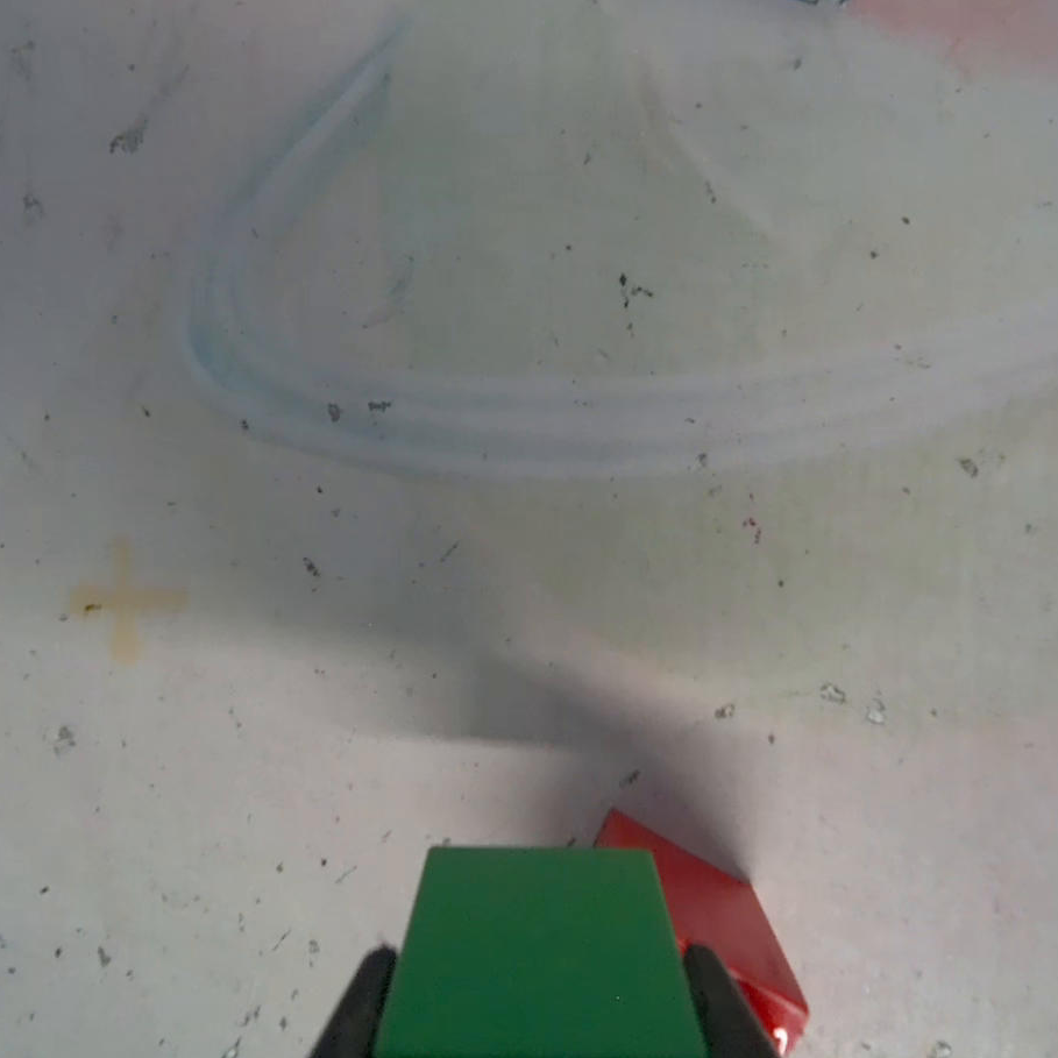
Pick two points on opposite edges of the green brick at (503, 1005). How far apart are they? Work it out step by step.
Real size ≈ 2.9 cm
Edge pixels: (385, 1005), (691, 1005)
Size in pixels = 691 − 385 = 306 px
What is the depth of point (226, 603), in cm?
16.0
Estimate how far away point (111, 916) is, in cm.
16.3
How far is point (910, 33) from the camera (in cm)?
14.8
